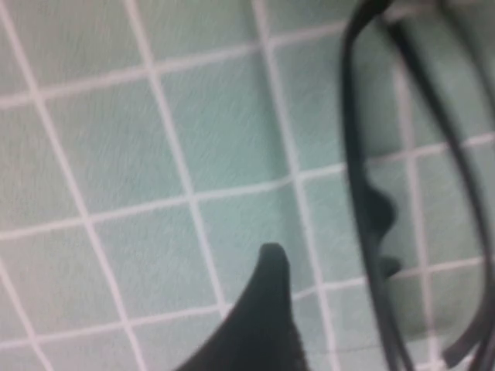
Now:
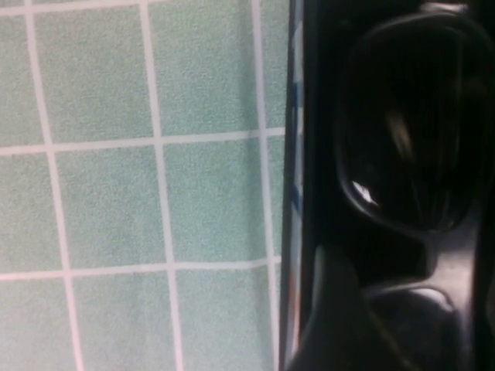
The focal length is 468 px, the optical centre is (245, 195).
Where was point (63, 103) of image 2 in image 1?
out of view
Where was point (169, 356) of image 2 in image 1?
out of view
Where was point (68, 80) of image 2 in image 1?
out of view
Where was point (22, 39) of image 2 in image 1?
out of view
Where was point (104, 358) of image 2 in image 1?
out of view
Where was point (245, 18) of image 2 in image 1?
out of view
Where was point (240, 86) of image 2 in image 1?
out of view
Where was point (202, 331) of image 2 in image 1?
out of view
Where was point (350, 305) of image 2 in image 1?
on the gripper
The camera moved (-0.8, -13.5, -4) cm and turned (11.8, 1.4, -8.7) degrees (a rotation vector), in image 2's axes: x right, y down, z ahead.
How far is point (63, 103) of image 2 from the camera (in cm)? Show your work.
In image 1: out of view, so can't triangulate
Estimated depth ≈ 17.6 cm
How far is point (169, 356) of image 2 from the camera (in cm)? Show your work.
In image 1: out of view, so can't triangulate
Estimated depth ≈ 19.2 cm
